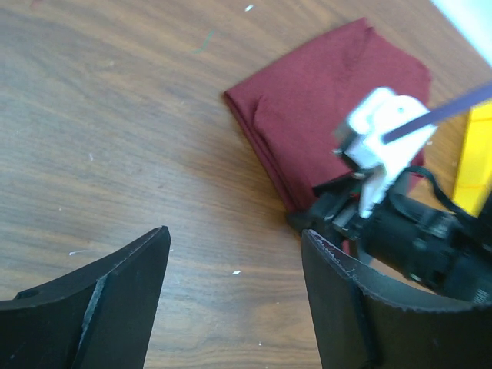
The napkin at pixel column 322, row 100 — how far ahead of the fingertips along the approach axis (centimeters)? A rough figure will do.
24
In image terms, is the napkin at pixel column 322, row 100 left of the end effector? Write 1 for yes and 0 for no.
0
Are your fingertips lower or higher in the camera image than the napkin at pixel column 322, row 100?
lower
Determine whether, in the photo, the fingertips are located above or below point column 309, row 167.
below
